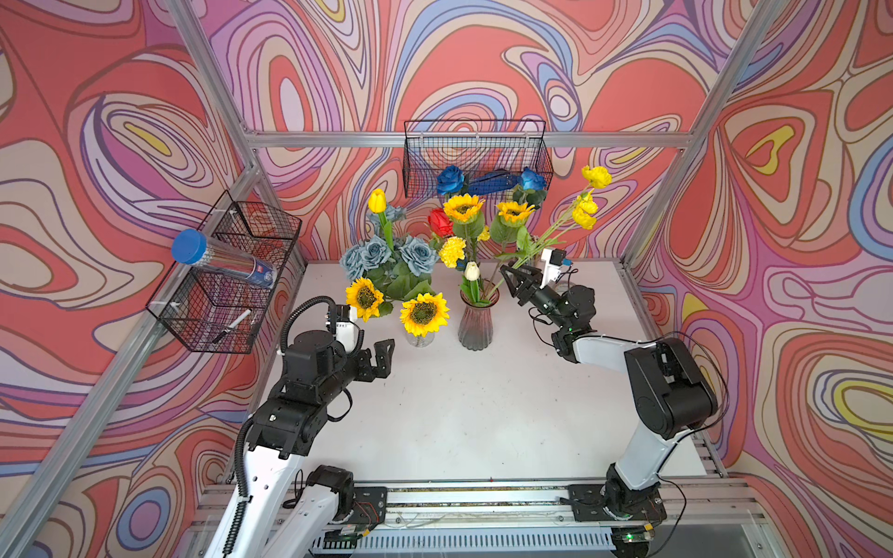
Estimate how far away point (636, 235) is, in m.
1.189
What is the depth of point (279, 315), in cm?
111.5
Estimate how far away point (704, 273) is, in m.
0.886
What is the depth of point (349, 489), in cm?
66.1
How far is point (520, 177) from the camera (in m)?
0.775
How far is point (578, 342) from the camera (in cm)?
69.7
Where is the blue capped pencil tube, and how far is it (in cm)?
(196, 248), 62.4 cm
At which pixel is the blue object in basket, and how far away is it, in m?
(490, 182), 0.920 m
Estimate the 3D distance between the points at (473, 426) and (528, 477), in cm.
16.8
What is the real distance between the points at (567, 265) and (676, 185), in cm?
54.7
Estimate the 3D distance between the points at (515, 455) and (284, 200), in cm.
98.3
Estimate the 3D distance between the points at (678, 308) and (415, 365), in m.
0.783
